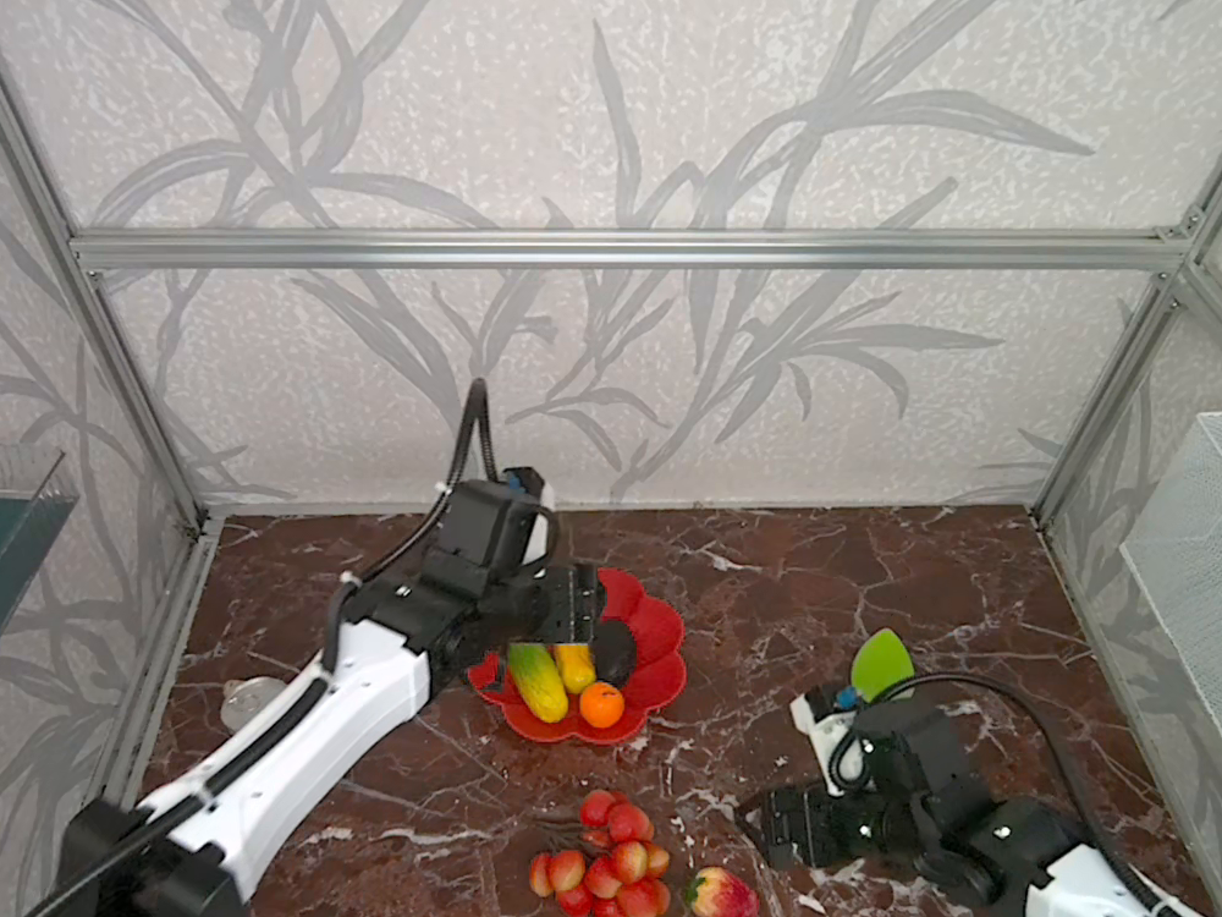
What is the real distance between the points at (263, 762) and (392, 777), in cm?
51.1
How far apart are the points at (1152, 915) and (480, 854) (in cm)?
60.3
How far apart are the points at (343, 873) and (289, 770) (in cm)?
47.3
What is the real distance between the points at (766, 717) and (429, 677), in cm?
55.9
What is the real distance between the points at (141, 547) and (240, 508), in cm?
15.2
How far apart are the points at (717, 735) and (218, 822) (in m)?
0.655
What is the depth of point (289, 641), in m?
1.104
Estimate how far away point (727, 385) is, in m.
1.136
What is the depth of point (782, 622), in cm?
111.8
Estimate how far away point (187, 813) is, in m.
0.456
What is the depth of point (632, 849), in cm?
83.5
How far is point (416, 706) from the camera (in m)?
0.585
